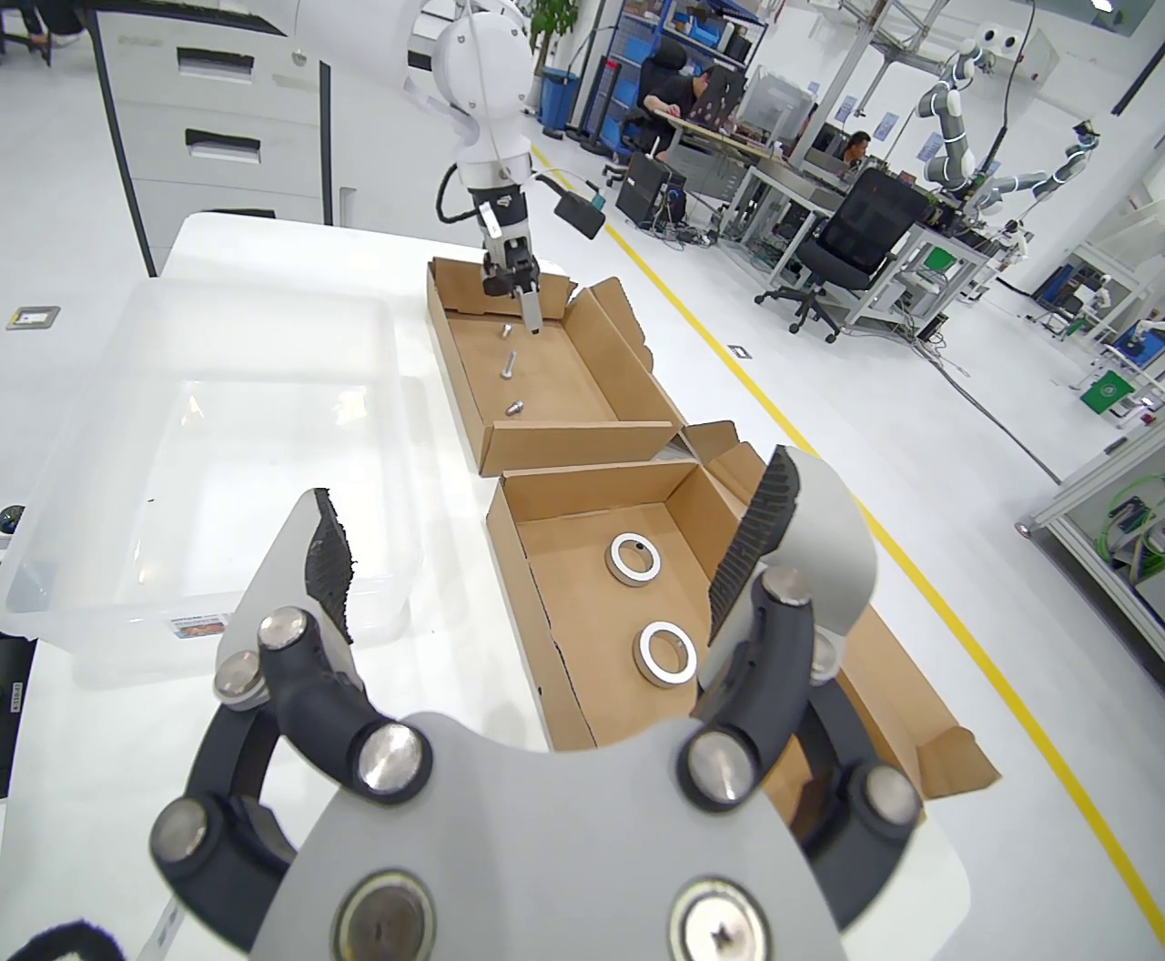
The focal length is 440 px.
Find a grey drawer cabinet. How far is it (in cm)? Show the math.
Pixel: (228, 126)
Endpoints: (115, 143), (325, 95)
Size in the image = √((325 - 115)² + (143 - 95)²) = 215 px
Real size ≈ 39.2 cm
Depth = focal length × real size / size in the image = 440 × 39.2 / 215 = 80.2 cm
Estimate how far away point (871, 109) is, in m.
3.829
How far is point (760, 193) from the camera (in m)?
4.052
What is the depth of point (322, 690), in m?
0.066
